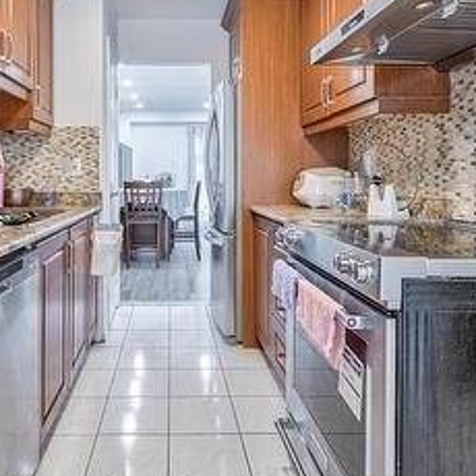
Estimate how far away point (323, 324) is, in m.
1.34
